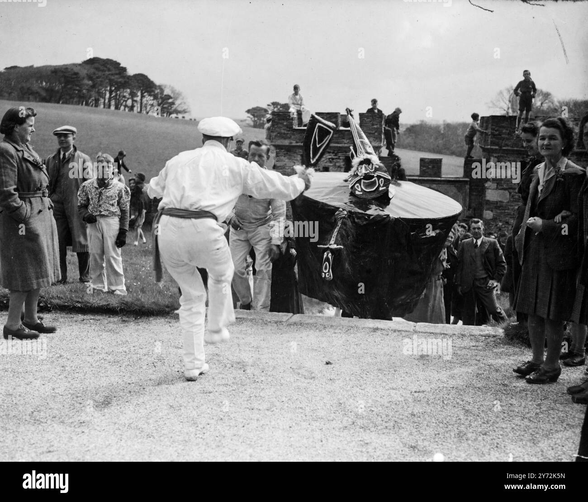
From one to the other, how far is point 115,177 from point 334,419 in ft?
18.4

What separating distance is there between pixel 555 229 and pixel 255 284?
389cm

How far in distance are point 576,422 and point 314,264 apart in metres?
3.92

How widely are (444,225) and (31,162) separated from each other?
4.66 m

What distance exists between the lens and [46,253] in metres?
5.67

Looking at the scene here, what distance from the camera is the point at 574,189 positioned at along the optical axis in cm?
442

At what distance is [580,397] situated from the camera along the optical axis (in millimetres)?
4188

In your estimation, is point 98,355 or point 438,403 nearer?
point 438,403

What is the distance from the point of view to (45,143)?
63.8ft

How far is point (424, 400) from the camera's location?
14.0 ft

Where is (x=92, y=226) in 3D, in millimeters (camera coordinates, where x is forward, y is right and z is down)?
(7898, -2658, -319)

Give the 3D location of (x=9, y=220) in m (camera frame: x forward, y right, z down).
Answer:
(5.50, -2.61, -0.28)

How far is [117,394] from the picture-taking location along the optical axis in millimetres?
4301

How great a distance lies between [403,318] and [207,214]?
540 cm

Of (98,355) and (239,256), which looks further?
(239,256)

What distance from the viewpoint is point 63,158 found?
840 centimetres

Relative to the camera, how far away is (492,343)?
586cm

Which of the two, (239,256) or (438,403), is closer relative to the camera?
(438,403)

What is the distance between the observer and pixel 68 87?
2244 centimetres

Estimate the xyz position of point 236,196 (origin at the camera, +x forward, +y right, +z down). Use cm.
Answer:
(464, -45, -42)

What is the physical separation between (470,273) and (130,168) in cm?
1489
